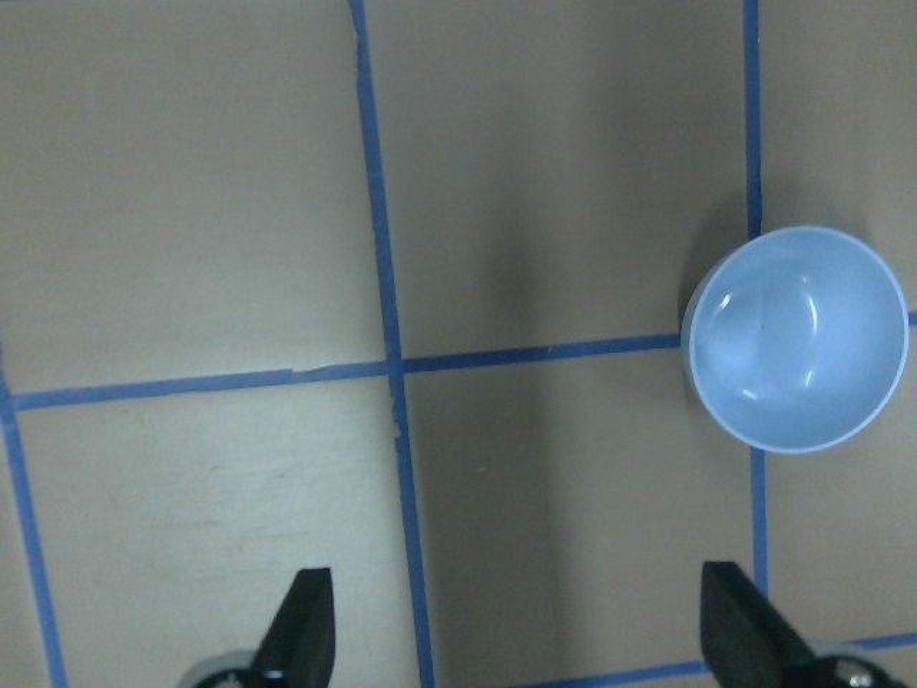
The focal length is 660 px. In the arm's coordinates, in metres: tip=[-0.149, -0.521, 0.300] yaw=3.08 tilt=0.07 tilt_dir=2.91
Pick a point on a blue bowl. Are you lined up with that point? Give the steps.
Blue bowl: pixel (794, 328)
Going straight down, the gripper lands at: (450, 380)
Gap right in the picture ≈ 0.234 m
Gap up in the picture ≈ 0.032 m
Picture right, in the arm's axes = (cos(yaw), sin(yaw)) = (cos(3.08), sin(3.08)) = (-0.998, 0.062)
Picture up, in the arm's axes = (-sin(yaw), cos(yaw)) = (-0.062, -0.998)
Move = gap right * picture right + gap up * picture up = 0.234 * (-0.998, 0.062) + 0.032 * (-0.062, -0.998) = (-0.236, -0.017) m
Goal = tip + move = (-0.149, -0.521) + (-0.236, -0.017) = (-0.385, -0.538) m
Distance to move = sqrt((-0.236)^2 + (-0.017)^2) = 0.237 m
Lined up (within 0.02 m)? 0.237 >= 0.02, so no
